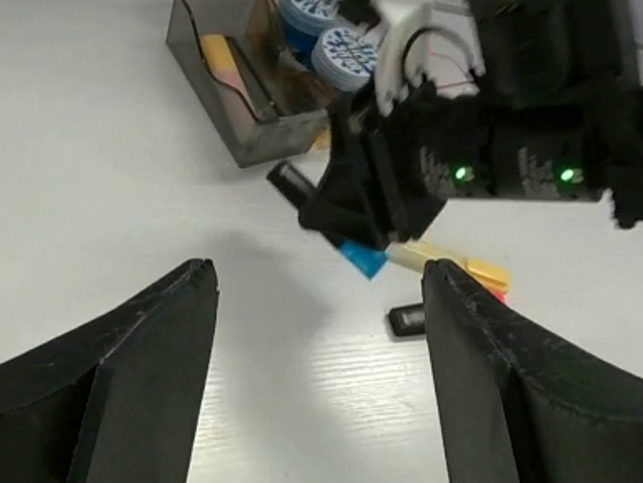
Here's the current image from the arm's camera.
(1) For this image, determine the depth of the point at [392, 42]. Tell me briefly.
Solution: Looks like 349 mm.
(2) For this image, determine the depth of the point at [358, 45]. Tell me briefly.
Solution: Looks like 565 mm.
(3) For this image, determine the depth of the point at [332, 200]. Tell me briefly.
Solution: Looks like 429 mm.
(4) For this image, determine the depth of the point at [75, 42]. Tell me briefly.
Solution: Looks like 550 mm.
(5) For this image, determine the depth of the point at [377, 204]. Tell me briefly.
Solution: Looks like 392 mm.
